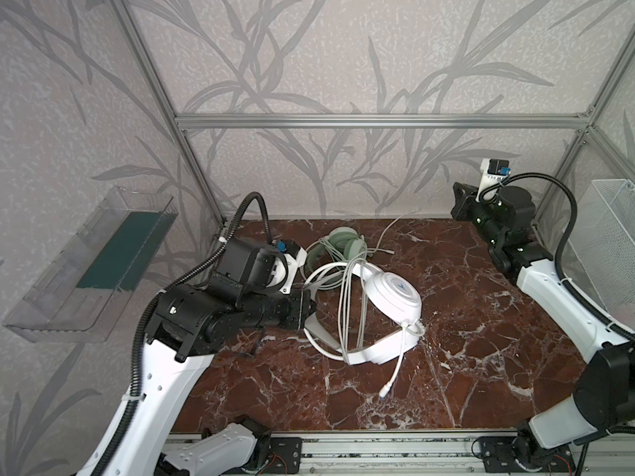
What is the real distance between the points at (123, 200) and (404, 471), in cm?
90.1
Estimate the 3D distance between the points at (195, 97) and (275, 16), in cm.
32.0
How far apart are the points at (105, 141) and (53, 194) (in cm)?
18.7
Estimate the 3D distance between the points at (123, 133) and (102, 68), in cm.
13.7
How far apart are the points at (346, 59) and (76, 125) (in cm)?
61.0
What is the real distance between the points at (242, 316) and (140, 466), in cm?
18.5
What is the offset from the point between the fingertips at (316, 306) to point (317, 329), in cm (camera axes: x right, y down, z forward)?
0.7, 3.4, -3.5
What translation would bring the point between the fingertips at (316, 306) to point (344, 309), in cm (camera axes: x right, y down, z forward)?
5.8, -0.9, -8.3
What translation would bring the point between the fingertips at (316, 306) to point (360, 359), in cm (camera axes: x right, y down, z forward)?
8.5, 6.8, -9.3
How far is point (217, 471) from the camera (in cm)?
54.8
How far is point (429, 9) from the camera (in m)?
0.776
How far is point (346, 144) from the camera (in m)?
1.051
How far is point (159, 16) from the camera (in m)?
0.772
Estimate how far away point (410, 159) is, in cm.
109.4
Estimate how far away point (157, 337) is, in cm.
38.0
